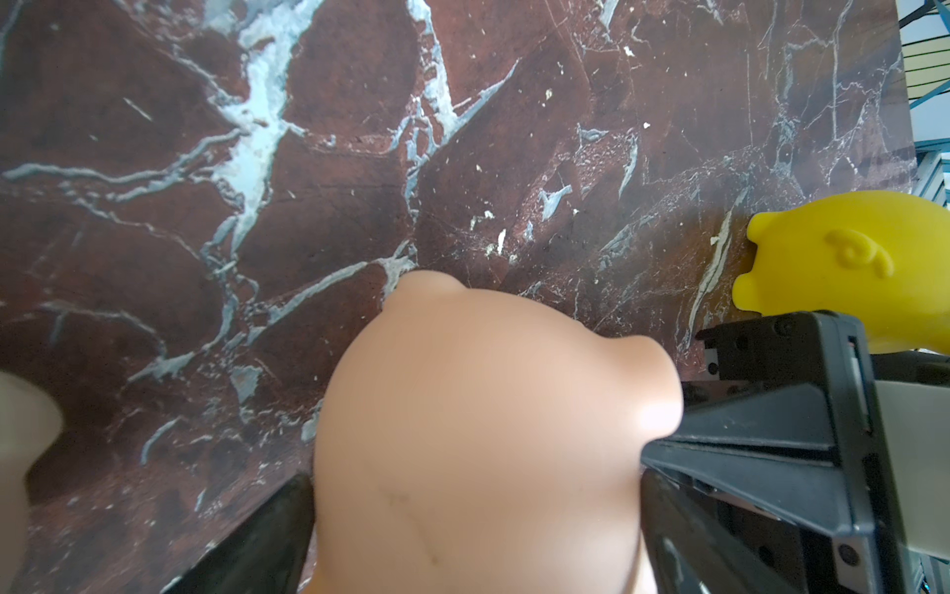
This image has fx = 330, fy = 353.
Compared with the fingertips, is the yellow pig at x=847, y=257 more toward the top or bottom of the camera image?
Top.
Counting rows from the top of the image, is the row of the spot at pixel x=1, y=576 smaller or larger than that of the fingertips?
Larger.
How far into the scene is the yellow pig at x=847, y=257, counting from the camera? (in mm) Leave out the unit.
192
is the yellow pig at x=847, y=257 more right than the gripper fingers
Yes.
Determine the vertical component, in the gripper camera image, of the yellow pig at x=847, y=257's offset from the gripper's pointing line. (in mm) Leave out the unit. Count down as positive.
-20
